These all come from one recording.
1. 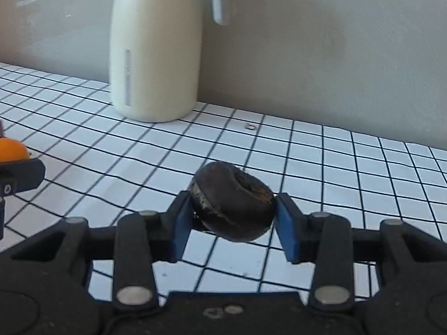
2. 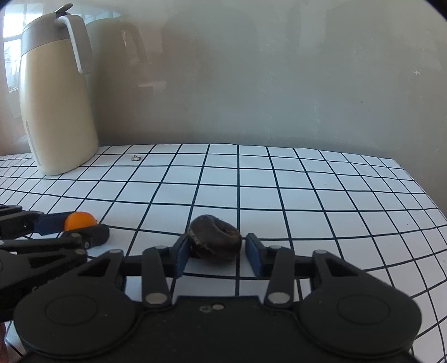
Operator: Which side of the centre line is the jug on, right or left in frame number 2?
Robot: left
